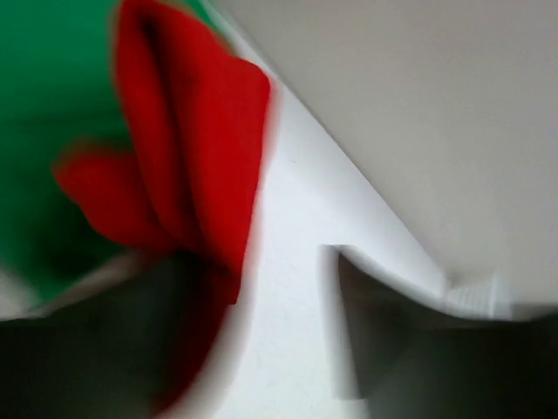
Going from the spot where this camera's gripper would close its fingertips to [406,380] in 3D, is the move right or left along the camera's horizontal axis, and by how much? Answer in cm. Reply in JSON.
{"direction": "right", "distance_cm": 2.3}

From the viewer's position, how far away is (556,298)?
2.772 ft

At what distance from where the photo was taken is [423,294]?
70.2 centimetres

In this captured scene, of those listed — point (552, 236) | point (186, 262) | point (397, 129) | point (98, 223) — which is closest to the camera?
point (186, 262)

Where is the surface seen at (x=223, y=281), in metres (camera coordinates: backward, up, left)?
(-0.136, -0.027, 0.019)

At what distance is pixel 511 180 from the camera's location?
506mm

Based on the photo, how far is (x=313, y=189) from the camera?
452 mm

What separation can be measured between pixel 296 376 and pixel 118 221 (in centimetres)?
32.0

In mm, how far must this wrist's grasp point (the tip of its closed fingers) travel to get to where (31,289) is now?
162

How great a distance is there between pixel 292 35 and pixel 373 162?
24.3 cm

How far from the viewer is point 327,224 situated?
47.1cm

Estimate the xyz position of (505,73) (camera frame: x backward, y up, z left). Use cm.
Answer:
(-36.1, 14.8, -24.9)

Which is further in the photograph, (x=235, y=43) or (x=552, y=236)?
(x=552, y=236)

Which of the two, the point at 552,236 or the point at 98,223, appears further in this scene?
the point at 552,236

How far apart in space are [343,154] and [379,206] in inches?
5.19

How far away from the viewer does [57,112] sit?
0.23 metres

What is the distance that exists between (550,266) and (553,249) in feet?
0.29

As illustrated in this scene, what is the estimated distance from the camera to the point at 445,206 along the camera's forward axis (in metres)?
0.60

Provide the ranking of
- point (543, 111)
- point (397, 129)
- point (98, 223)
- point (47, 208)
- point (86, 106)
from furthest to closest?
point (397, 129), point (543, 111), point (86, 106), point (47, 208), point (98, 223)

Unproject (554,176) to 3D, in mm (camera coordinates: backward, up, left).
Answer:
(-478, 51, -398)

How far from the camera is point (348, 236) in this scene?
19.97 inches

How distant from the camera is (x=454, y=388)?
32 millimetres

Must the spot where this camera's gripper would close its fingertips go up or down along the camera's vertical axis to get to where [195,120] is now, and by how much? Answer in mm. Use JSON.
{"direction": "up", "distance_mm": 51}

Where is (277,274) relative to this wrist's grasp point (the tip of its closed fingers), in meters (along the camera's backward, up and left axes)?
(-0.243, -0.054, -0.011)

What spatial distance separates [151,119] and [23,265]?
151 mm

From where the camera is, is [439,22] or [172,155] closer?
[172,155]

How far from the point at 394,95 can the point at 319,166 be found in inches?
5.01
